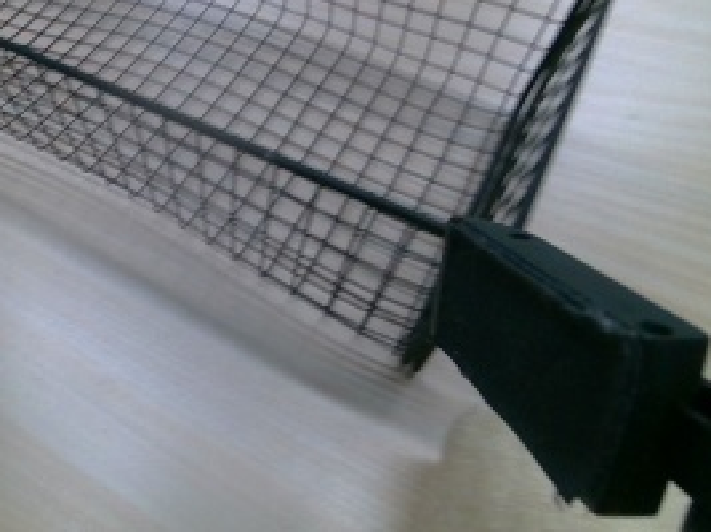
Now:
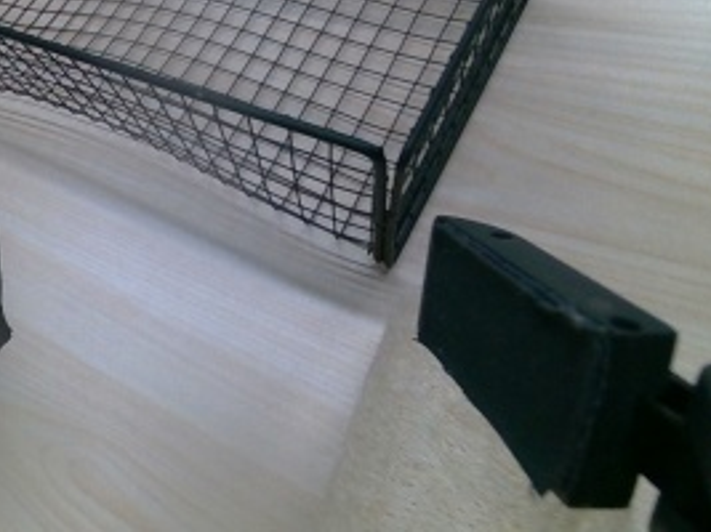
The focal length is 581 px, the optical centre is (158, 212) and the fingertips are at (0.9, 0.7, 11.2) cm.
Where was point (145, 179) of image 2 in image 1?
[137, 243]
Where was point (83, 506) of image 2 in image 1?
out of view
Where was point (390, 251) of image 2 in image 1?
[418, 353]
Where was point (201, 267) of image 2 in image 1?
[203, 349]
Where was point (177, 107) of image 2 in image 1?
[191, 152]
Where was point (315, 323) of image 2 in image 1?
[334, 428]
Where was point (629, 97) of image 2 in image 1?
[635, 224]
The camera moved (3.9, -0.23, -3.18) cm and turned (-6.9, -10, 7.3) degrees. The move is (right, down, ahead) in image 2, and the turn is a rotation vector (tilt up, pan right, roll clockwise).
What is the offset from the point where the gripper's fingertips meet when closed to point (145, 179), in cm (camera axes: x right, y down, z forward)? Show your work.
Match in image 1: (137, 243)
Lens distortion: small
With the camera's turn undone = (137, 243) rotated by (6.9, 10, -7.3) degrees = (238, 169)
Parallax in x = 238 - 145 = 93 px
Pixels from centre = 238 - 158 = 80 px
Depth = (focal length * move right - pixels from centre * move ahead) / parallax = (581 * 3.9 - 80 * (-3.18)) / 93 = (2265.9 - (-254.4)) / 93 = 2520.3 / 93 = 27.1 cm
Right of the camera = (x - centre x) * depth / focal length = (145 - 158) * 27.1 / 581 = -0.6 cm
Down from the camera = (y - centre y) * depth / focal length = (179 - 212) * 27.1 / 581 = -1.5 cm
Offset = (right, down, depth) - fingertips = (-0.6, -1.5, 27.1) - (0.9, 0.7, 11.2) = (-1.5, -2.2, 15.9) cm
Would closing now pinch that exact spot? no
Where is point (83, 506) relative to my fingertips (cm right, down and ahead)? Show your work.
Match in image 1: out of view, so can't triangulate
Depth by eye: about 20.6 cm
Right of the camera = (x - centre x) * depth / focal length = (83 - 158) * 20.6 / 581 = -2.7 cm
Down from the camera = (y - centre y) * depth / focal length = (506 - 212) * 20.6 / 581 = 10.4 cm
Offset = (right, down, depth) - fingertips = (-2.7, 10.4, 20.6) - (0.9, 0.7, 11.2) = (-3.6, 9.7, 9.4) cm
Would closing now pinch that exact spot? no
